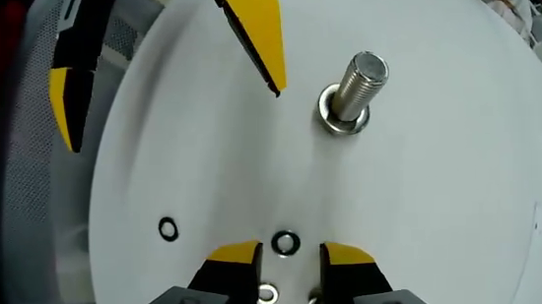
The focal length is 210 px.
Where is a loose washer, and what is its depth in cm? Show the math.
Position in the image: (285, 242)
Edges: (271, 243), (300, 243)
Apparent size = 300 - 271 = 29 px
Physical size ≈ 1.9 cm
Depth = focal length * physical size / apparent size = 210 * 1.9 / 29 = 13.8 cm
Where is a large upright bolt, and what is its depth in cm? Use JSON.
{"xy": [356, 89], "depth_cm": 9.3}
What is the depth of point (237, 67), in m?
0.159
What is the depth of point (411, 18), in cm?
17.2
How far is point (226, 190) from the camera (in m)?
0.140
